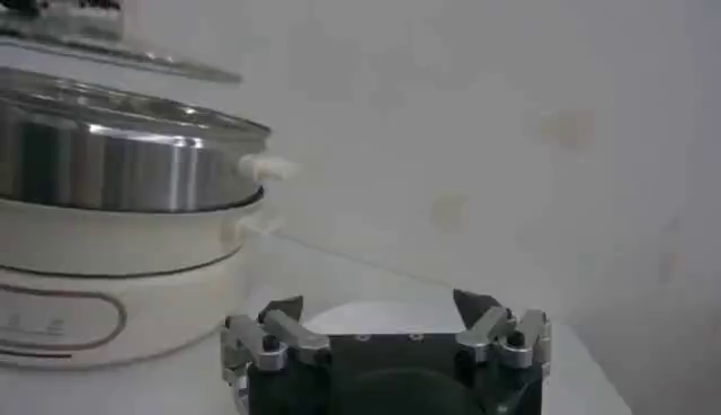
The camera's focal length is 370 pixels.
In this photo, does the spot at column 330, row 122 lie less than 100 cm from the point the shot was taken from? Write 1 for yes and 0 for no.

1

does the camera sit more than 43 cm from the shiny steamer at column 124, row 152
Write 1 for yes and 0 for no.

0

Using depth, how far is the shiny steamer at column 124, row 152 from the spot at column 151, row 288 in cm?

12

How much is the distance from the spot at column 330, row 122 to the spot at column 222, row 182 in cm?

36

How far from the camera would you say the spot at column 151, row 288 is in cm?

31

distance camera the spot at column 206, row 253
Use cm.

35

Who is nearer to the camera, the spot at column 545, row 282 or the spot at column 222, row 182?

spot at column 222, row 182

